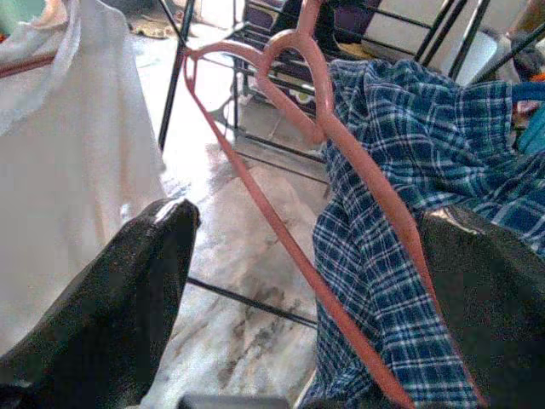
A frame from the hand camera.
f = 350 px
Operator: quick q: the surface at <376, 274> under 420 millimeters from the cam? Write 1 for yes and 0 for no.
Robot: 1
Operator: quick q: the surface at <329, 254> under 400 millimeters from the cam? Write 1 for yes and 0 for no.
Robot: 1
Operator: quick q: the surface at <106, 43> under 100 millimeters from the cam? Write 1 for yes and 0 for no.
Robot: 0
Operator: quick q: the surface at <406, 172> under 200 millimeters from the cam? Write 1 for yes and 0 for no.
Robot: 0
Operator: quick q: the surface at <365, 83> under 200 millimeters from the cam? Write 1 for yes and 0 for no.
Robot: 0
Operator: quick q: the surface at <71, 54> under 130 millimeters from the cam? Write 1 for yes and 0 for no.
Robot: 0
